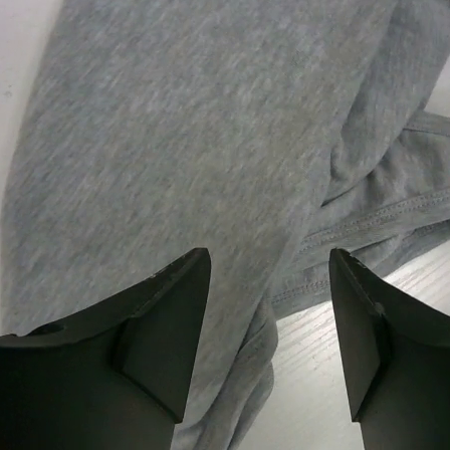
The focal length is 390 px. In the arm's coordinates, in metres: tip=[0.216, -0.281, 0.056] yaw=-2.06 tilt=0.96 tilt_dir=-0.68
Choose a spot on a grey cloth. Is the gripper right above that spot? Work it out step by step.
Grey cloth: pixel (232, 113)
Where the gripper would land: (252, 254)
Error right in the image ≈ -0.009 m
Error up in the image ≈ 0.064 m
Image right, in the arm's axes = (cos(yaw), sin(yaw)) = (cos(-2.06), sin(-2.06)) = (-0.470, -0.883)
Image up, in the arm's axes = (-sin(yaw), cos(yaw)) = (0.883, -0.470)
Move = error right * image right + error up * image up = -0.009 * (-0.470, -0.883) + 0.064 * (0.883, -0.470) = (0.061, -0.022) m
Goal = tip + move = (0.216, -0.281) + (0.061, -0.022) = (0.277, -0.303) m
Length of the move = sqrt(0.061^2 + (-0.022)^2) = 0.065 m
Lined up (within 0.02 m)? 0.065 >= 0.02, so no
